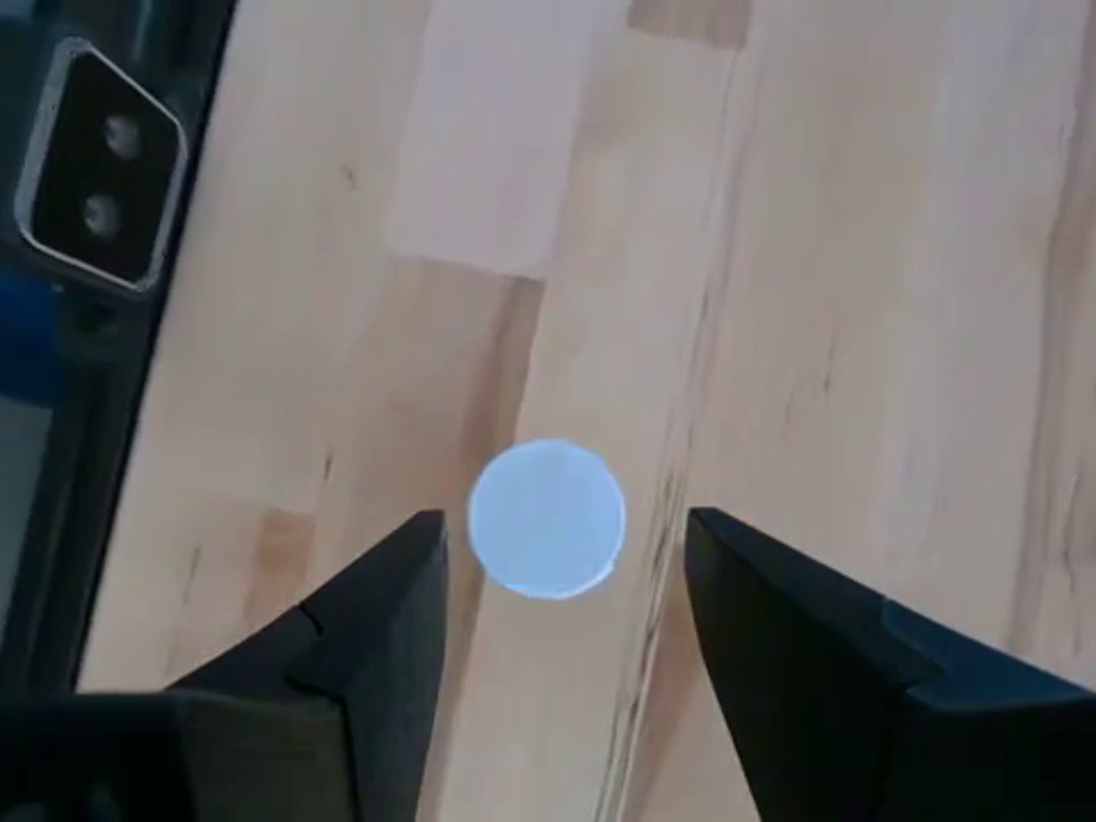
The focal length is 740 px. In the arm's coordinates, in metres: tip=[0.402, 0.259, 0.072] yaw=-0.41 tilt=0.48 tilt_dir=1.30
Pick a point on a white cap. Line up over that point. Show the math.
White cap: pixel (546, 503)
Spot straight below the gripper: (578, 534)
Gap right in the picture ≈ -0.006 m
Gap up in the picture ≈ 0.005 m
Picture right, in the arm's axes = (cos(yaw), sin(yaw)) = (cos(-0.41), sin(-0.41)) = (0.917, -0.399)
Picture up, in the arm's axes = (-sin(yaw), cos(yaw)) = (0.399, 0.917)
Move = gap right · picture right + gap up · picture up = -0.006 · (0.917, -0.399) + 0.005 · (0.399, 0.917) = (-0.004, 0.007) m
Goal = tip + move = (0.402, 0.259) + (-0.004, 0.007) = (0.398, 0.266) m
Distance to move = √((-0.004)² + 0.007²) = 0.008 m
Lined up before the move (within 0.02 m)? 0.008 < 0.02, so yes
